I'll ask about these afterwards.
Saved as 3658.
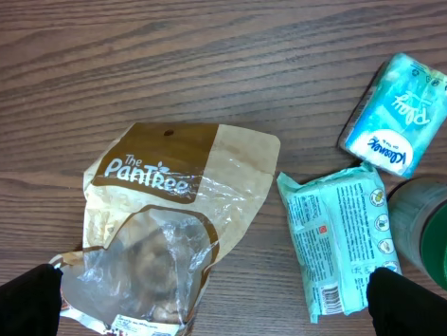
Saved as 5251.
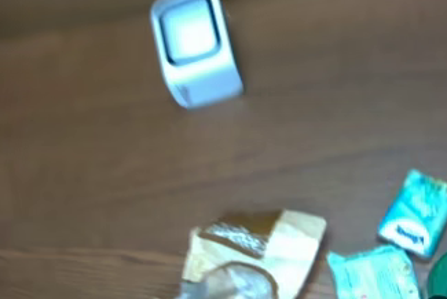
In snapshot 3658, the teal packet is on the right.
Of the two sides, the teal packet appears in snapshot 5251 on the right.
